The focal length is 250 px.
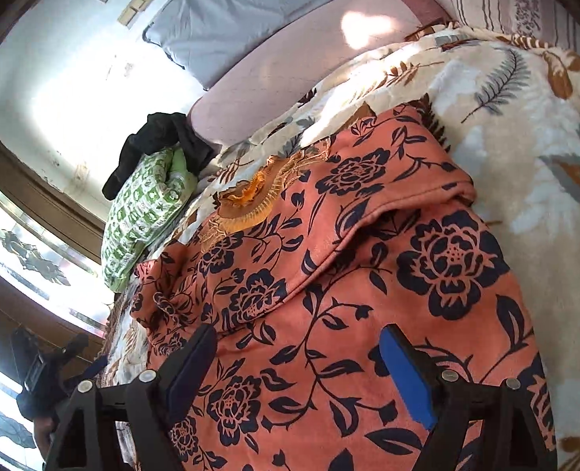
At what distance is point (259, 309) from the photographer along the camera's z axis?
0.20 m

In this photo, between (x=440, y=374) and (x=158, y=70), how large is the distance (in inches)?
40.67

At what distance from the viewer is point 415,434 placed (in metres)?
0.08

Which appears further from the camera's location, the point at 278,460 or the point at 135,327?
the point at 135,327

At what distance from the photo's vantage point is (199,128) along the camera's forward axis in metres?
0.58

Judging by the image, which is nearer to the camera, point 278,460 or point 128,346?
point 278,460

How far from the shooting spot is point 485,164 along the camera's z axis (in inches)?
5.86

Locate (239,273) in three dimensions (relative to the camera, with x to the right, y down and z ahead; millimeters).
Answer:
(-53, 39, 249)

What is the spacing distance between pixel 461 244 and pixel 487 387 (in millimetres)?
97

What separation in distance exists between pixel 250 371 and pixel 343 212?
154mm

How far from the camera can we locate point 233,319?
217 millimetres

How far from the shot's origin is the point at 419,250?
0.503 feet

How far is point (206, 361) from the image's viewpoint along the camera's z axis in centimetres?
9.1

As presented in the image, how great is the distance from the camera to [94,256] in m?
1.00

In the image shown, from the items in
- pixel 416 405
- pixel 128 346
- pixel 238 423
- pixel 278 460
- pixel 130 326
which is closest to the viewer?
pixel 416 405

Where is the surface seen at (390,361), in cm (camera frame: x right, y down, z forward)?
(4.4, 5.5, 9.1)

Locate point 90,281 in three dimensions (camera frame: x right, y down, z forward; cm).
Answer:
(-104.2, 20.9, 93.7)

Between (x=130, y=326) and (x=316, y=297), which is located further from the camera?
(x=130, y=326)

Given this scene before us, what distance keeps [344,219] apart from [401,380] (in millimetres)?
113

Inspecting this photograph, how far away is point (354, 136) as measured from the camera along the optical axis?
28.4 cm

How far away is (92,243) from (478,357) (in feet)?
4.92

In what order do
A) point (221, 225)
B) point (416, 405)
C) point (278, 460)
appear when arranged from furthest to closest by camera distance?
point (221, 225), point (278, 460), point (416, 405)

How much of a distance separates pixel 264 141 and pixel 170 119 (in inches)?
13.91
